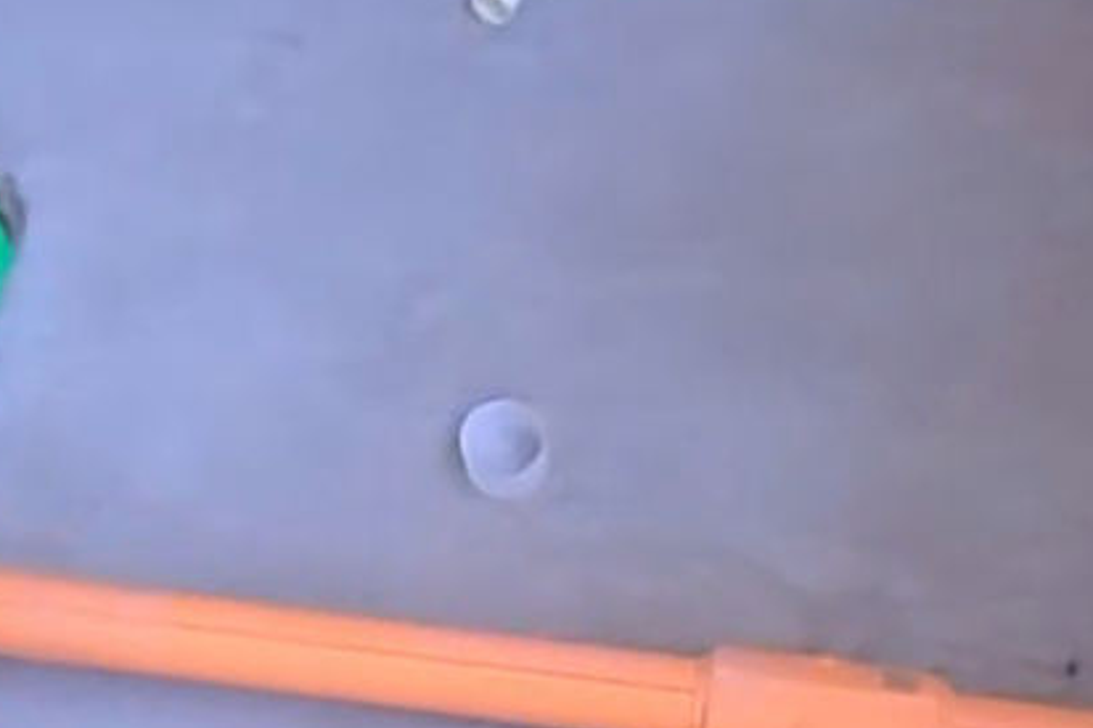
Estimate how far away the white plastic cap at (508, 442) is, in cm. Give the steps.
Edge pixels: (502, 397), (502, 500)
Physical size ≈ 3.3 cm
Apparent size = 500 - 397 = 103 px
Focal length ≈ 1810 px
Distance from the camera = focal length × physical size / apparent size = 1810 × 3.3 / 103 = 58.0 cm
